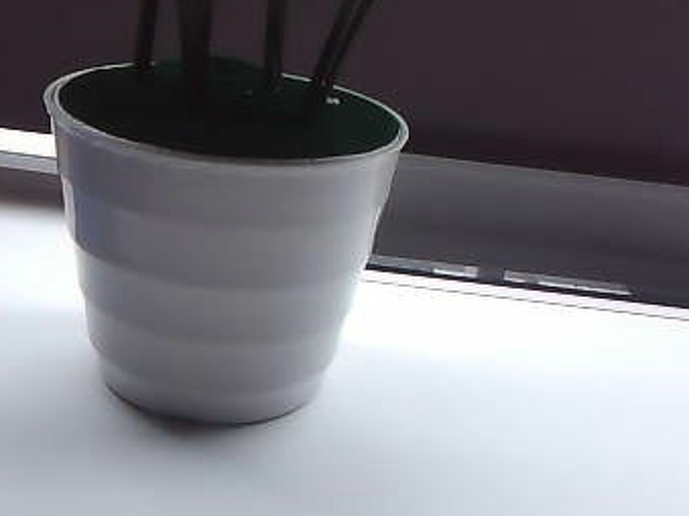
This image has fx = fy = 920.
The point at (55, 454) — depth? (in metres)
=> About 0.375 m
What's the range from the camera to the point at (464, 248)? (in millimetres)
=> About 650 mm
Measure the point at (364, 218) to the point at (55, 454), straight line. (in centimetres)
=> About 16.2 cm
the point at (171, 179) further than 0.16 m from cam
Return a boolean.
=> True
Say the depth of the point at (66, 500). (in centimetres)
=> About 34.8 cm
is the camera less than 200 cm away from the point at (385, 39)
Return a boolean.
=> True
